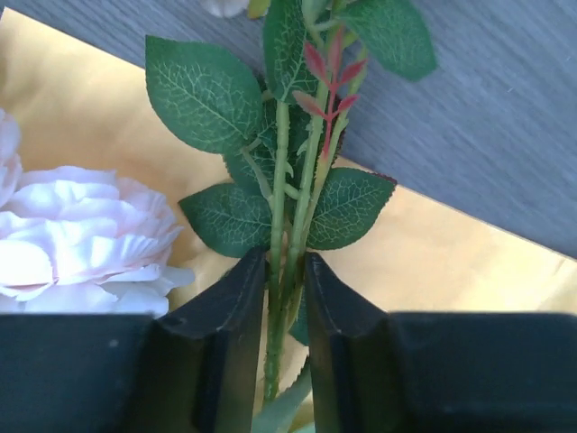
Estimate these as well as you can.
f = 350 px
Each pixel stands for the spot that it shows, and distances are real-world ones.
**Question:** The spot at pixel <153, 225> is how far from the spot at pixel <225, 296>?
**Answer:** 4.6cm

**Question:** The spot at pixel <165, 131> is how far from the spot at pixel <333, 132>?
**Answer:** 6.8cm

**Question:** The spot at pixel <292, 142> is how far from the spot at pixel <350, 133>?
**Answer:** 3.4cm

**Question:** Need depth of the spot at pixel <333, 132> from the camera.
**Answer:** 12.9cm

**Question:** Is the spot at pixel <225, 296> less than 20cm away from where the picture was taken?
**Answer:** yes

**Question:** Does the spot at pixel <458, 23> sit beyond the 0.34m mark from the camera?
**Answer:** no

